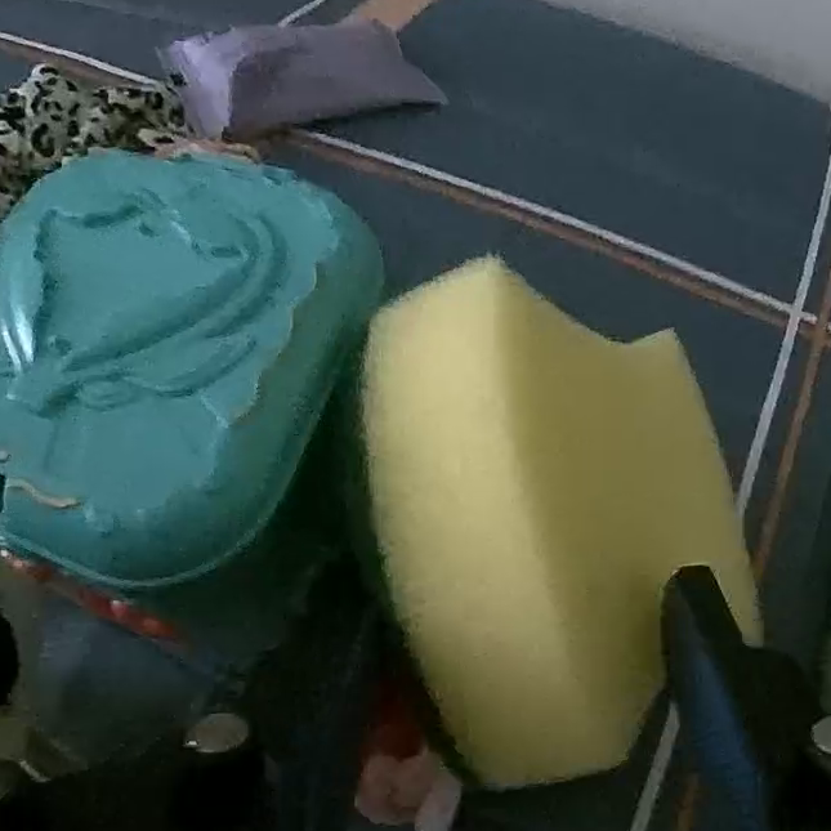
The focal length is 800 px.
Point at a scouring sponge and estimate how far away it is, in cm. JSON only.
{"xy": [544, 464], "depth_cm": 10.5}
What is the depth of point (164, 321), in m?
0.114
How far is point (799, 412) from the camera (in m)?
0.223
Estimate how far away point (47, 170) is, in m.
0.225
